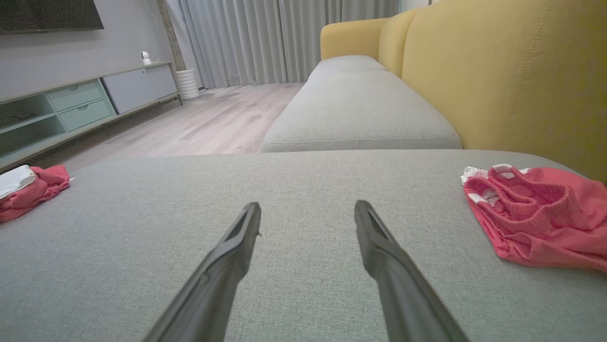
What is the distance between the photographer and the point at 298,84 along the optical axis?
332.2 cm

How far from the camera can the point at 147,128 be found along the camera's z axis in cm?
214.6

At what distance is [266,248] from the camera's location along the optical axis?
0.833ft

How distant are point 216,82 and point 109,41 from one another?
5.364 ft

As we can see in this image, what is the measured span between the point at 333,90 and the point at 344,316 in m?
0.941

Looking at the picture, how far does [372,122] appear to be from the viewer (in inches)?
25.14

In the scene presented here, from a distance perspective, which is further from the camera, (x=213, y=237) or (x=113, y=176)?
(x=113, y=176)

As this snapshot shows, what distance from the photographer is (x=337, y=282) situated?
215 mm

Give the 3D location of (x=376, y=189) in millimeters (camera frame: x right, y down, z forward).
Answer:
(101, -1, 324)

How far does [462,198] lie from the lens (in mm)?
297

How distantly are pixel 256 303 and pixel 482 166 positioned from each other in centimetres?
39.2

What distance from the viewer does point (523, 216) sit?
22.4 cm

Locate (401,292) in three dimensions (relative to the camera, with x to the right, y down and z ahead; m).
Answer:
(0.027, 0.029, 0.065)

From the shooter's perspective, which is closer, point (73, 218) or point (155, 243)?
point (155, 243)

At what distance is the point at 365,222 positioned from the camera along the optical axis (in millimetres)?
92

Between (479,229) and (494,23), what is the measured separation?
0.536 m

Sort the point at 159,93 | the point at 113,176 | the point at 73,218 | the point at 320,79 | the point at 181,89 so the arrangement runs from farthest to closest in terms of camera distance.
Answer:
the point at 181,89 → the point at 159,93 → the point at 320,79 → the point at 113,176 → the point at 73,218

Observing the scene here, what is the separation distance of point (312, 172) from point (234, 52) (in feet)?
12.758

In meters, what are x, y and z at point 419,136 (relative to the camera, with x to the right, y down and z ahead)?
(0.293, -0.135, 0.586)

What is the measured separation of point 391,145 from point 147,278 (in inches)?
22.45

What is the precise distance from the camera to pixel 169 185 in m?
0.392

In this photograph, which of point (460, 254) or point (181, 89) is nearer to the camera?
point (460, 254)

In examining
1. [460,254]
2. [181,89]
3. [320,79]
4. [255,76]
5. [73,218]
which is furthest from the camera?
[255,76]
